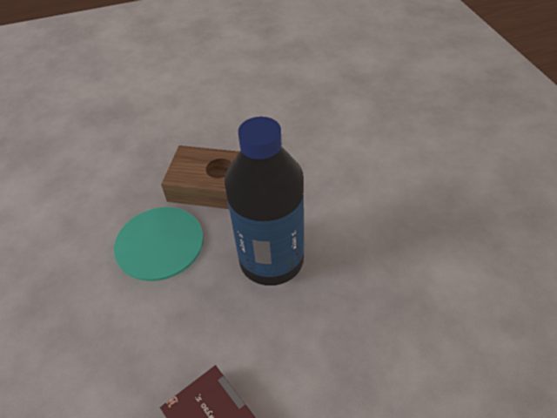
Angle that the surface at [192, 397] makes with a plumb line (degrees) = 90
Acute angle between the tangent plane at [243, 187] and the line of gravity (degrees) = 30
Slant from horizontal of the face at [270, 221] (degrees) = 89
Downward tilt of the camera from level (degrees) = 50
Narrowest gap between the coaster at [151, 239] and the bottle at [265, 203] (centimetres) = 3.7
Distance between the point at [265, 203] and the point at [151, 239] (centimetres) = 16.7
